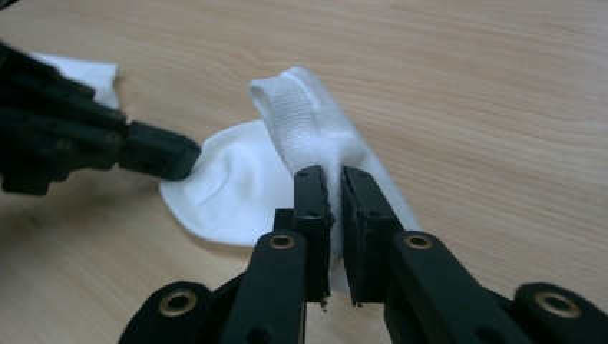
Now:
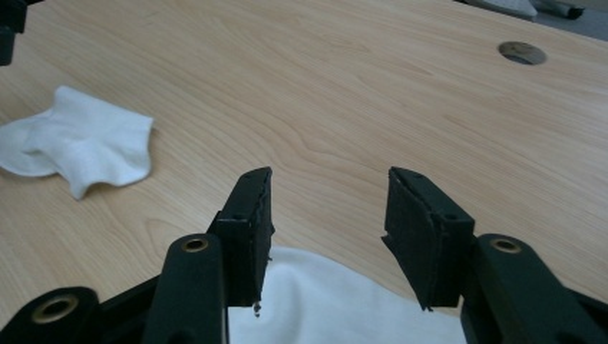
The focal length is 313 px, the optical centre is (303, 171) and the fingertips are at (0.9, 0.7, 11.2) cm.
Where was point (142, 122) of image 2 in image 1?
[107, 68]
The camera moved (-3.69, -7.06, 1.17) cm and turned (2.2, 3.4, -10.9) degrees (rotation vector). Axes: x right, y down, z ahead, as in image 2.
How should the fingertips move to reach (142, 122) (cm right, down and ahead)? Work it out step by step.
Match in image 1: (107, 68)
Lens distortion: small
Corrected for the turn = (107, 68) rotated by (-2.2, -3.4, 10.9) degrees = (106, 40)
Shift in y = 40 - 122 = -82 px
Pixels from centre = 40 - 171 = -131 px
Depth = (focal length * move down - pixels from centre * move ahead) / shift = (313 * (-7.06) - (-131) * 1.17) / (-82) = (-2209.78 - (-153.27)) / (-82) = -2056.51 / (-82) = 25.1 cm
Right of the camera = (x - centre x) * depth / focal length = (142 - 303) * 25.1 / 313 = -12.9 cm
Down from the camera = (y - centre y) * depth / focal length = (122 - 171) * 25.1 / 313 = -3.9 cm
From the fingertips = (right, down, depth) - fingertips = (-12.9, -3.9, 25.1) - (0.9, 0.7, 11.2) = (-13.8, -4.6, 13.9) cm
Would the fingertips close on that exact spot? no
